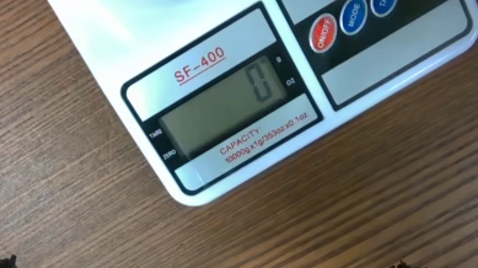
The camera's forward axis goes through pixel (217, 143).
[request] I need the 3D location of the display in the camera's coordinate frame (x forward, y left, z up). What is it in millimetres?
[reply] [165, -13, 21]
